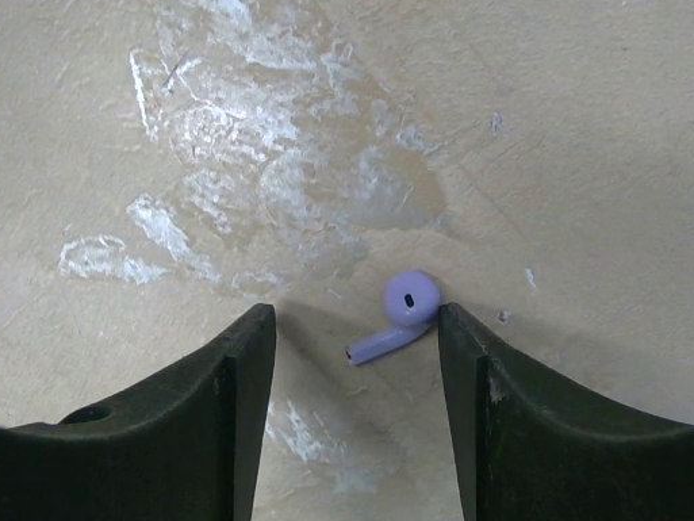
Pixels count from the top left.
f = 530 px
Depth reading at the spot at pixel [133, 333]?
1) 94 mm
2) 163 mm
2)
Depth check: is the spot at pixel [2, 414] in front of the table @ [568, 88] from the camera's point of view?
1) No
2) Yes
1)
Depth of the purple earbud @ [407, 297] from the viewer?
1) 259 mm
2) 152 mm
2)
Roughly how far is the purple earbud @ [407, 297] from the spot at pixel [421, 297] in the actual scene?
4 mm.
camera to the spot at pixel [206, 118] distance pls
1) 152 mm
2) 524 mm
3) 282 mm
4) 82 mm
1)
